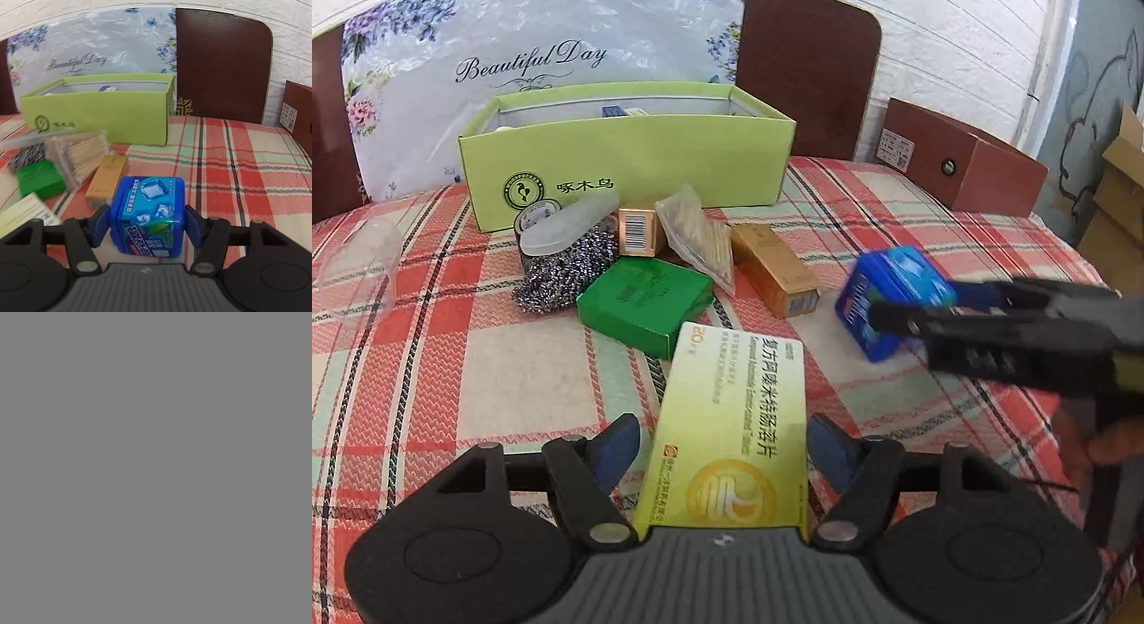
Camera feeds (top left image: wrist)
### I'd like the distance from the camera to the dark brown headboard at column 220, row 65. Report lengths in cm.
~38 centimetres.

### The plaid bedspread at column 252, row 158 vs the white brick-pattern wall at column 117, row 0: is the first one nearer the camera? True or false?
True.

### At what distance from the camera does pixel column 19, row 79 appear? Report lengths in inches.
~18 inches.

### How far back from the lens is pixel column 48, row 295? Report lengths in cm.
~4 centimetres.

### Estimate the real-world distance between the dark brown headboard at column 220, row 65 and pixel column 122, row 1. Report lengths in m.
~0.26 metres.

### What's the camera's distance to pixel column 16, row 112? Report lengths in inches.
~20 inches.

